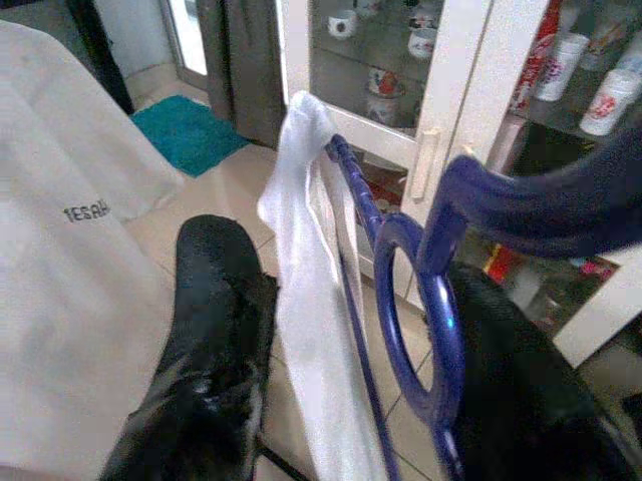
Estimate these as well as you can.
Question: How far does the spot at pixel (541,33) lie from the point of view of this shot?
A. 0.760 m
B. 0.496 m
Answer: B.

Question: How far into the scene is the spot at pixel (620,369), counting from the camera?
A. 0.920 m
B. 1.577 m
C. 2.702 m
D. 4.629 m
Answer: A.

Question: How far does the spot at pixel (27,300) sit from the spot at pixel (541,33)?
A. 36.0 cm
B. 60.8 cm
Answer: B.

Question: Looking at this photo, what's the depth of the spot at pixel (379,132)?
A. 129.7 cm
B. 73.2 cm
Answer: B.

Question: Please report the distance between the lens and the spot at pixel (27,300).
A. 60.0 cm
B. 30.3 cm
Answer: B.

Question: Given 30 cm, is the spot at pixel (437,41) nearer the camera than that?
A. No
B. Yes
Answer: A.

